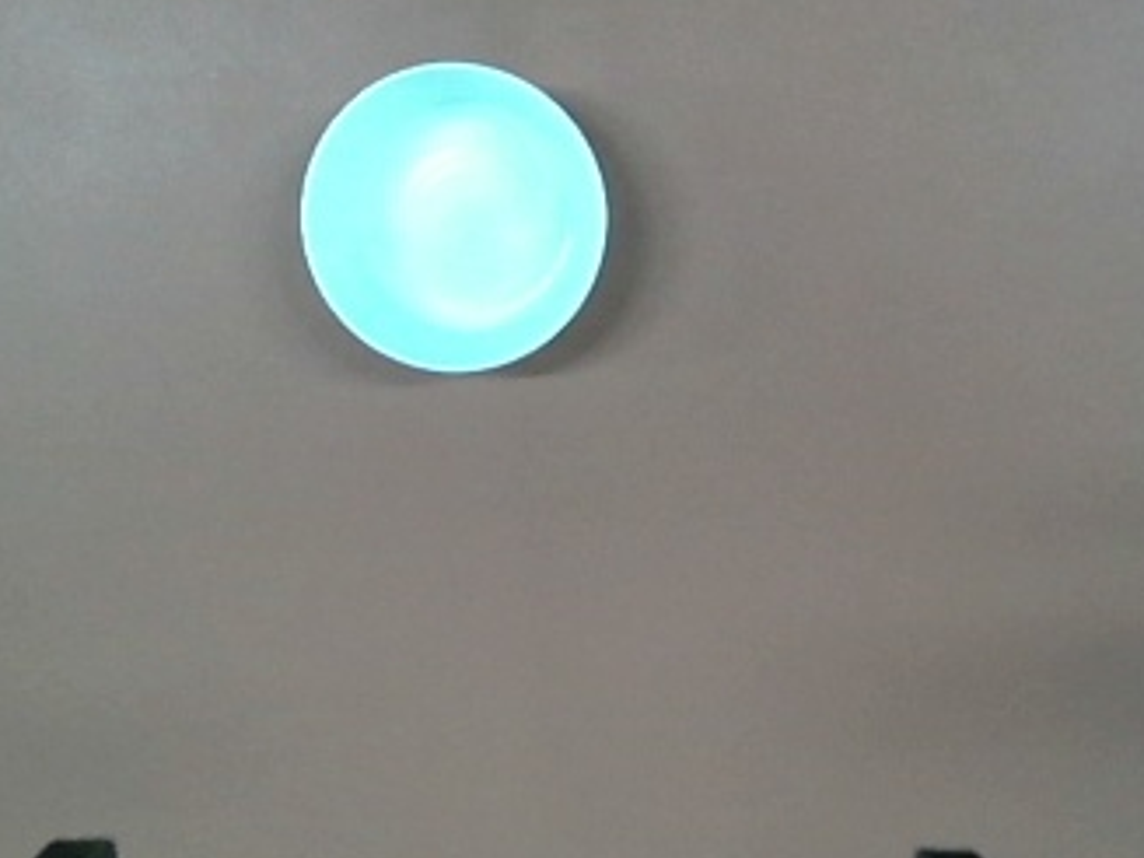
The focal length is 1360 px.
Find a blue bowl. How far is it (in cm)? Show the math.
Pixel: (456, 204)
Endpoints: (345, 109), (563, 327)
Apparent size = √((563 - 345)² + (327 - 109)²) = 308 px
Actual size ≈ 12.1 cm
Depth = focal length · actual size / apparent size = 1360 · 12.1 / 308 = 53.4 cm
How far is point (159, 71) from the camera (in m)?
0.568
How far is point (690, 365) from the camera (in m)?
0.574
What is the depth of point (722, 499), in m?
0.580
